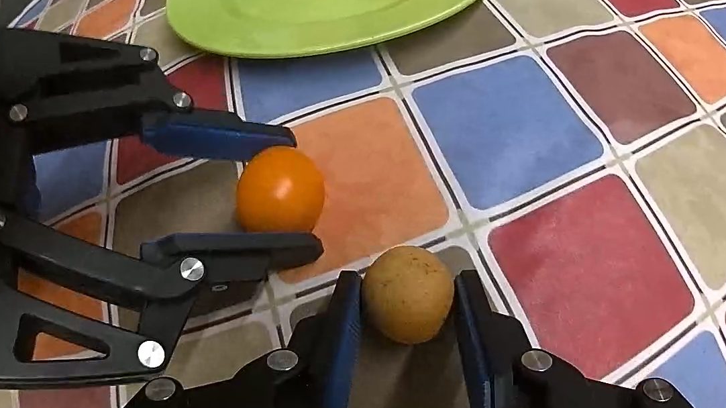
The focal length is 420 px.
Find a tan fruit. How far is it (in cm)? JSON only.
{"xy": [409, 294], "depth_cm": 10.4}
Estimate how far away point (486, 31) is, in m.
0.212
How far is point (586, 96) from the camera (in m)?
0.185
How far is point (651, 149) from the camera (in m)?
0.168
